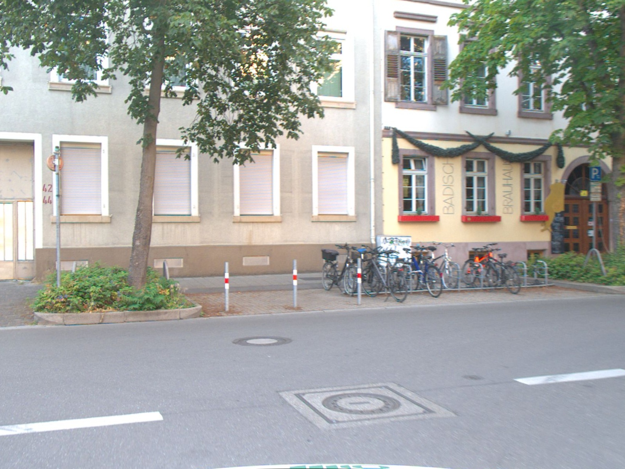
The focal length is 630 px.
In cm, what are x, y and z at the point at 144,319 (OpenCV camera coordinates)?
(-305, 148, 1145)

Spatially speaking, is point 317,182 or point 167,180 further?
point 317,182

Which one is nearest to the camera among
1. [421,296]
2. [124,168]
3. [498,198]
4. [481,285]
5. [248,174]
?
[421,296]

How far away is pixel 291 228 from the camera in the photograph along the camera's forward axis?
767 inches

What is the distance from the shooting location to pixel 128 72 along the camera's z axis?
1209 cm

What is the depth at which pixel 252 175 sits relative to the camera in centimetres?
1920

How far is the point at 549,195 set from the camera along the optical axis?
75.2 ft

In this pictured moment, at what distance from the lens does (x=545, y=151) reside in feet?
75.4

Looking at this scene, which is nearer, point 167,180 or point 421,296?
point 421,296

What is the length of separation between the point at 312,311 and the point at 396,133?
32.2 feet

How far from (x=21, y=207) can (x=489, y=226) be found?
49.3 feet

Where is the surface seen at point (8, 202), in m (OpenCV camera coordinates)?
(-8.30, -0.84, 17.10)

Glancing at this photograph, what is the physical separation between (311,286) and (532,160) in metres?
10.8

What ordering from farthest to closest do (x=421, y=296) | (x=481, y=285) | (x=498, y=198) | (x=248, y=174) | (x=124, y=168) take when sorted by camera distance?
(x=498, y=198) > (x=248, y=174) > (x=124, y=168) > (x=481, y=285) > (x=421, y=296)

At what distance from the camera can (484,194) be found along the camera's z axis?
22.7 metres

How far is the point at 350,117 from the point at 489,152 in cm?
537

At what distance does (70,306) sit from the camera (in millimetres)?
11259

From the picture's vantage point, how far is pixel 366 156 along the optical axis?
2040cm

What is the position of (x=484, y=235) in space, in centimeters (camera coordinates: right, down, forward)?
(602, 4, 2207)

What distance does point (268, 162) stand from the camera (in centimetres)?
1939

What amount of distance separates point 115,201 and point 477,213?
1187 centimetres

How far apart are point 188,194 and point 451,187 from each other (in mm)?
8941

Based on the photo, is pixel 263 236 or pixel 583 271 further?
pixel 263 236
